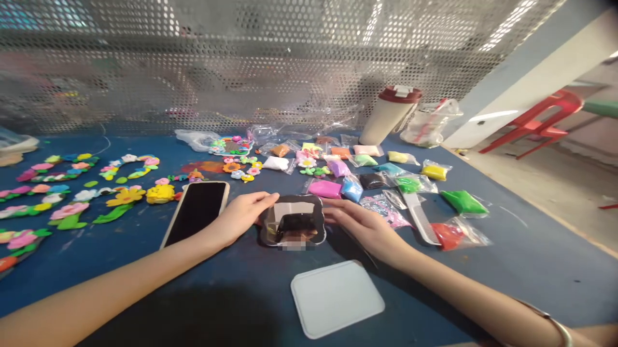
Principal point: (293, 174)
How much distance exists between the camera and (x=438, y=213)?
0.972 ft

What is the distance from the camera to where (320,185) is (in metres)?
0.33

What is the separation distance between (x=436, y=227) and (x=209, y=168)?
0.49 meters

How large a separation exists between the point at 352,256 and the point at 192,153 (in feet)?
1.60

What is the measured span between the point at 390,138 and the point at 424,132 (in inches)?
3.62

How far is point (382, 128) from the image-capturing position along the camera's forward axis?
0.43 meters

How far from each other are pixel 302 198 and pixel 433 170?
35.8 centimetres

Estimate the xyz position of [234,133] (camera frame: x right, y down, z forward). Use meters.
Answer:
(-0.204, -0.186, 0.529)

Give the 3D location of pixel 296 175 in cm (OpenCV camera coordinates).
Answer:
(0.8, 0.7, 36.6)

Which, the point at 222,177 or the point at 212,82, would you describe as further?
the point at 212,82

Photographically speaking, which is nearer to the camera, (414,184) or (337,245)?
(337,245)

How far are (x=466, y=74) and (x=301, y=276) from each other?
2.291ft

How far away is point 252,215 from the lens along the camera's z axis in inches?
8.80

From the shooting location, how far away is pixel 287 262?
22.7cm

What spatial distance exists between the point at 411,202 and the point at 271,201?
28.2 cm

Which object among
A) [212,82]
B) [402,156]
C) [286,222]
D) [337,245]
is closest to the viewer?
[337,245]

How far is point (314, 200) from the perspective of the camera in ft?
0.86

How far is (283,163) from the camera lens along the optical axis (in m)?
0.38

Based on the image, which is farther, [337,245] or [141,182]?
[141,182]

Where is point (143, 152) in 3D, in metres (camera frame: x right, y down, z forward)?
(-0.411, -0.077, 0.418)

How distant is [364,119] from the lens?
1.656 ft

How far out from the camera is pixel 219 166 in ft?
1.27

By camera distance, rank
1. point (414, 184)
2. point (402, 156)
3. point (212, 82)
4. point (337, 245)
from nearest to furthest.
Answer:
point (337, 245)
point (414, 184)
point (402, 156)
point (212, 82)
